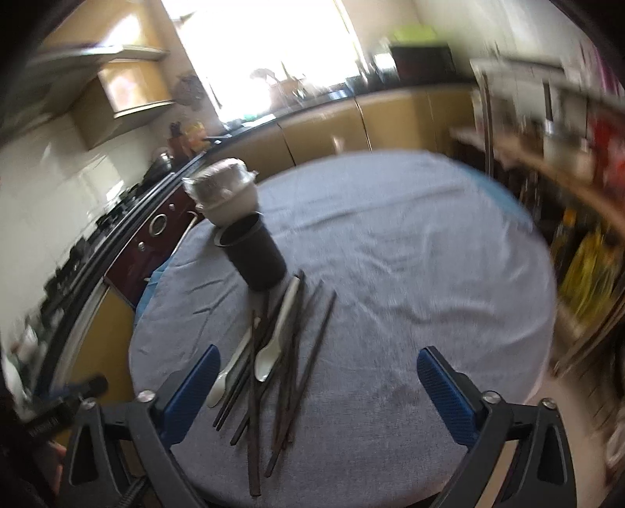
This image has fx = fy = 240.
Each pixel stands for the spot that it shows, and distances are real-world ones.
Give me the direct distance from the spot at 323,376 to the spot at 304,311. Use a full sentence. -> The segment joining the spot at 323,376 and the spot at 304,311 has a length of 10.1 cm.
Give me the direct distance from the spot at 379,160 to the spot at 307,305. Use a full sentence. -> The segment joining the spot at 379,160 and the spot at 307,305 has a length of 51.3 cm.
Give me the direct distance from the spot at 171,118 to the spot at 388,285. Use a full sentence. -> The segment joining the spot at 171,118 and the spot at 388,285 has a length of 199.7 cm.
How much deeper does the spot at 379,160 sit in the image than the spot at 323,376? Use a full sentence. -> The range offset of the spot at 379,160 beyond the spot at 323,376 is 37.0 cm.
Taking the spot at 304,311 as the reference, how far behind it is the spot at 367,79 in depth? Use a full sentence. -> Behind the spot at 304,311, at a greater camera distance, sits the spot at 367,79, by 82.7 cm.
Estimate how far from the lens the spot at 388,285 is. Use a full sentence. -> From where the picture was taken, the spot at 388,285 is about 31.2 cm away.
Tell me the distance from the viewpoint to the spot at 307,305. Tell me briefly. -> The depth of the spot at 307,305 is 33.4 cm.
